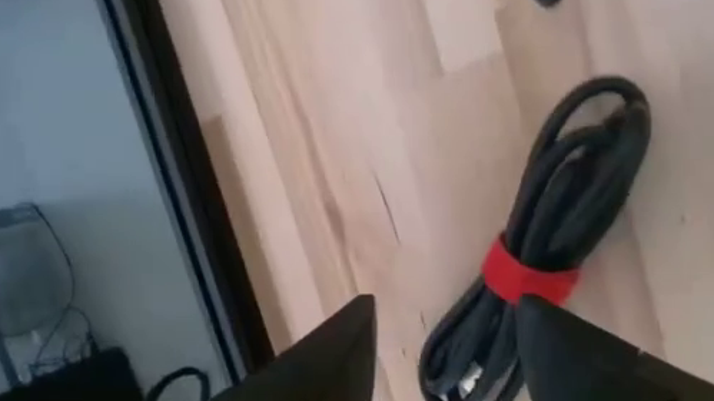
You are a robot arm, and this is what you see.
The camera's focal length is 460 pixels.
hmm, the red strap at pixel (514, 281)... left of my hand or right?
(a) right (b) left
a
How far forward until the jaws are level with the red strap at pixel (514, 281)?
(a) 5cm (b) 1cm (c) 3cm (d) 2cm
c
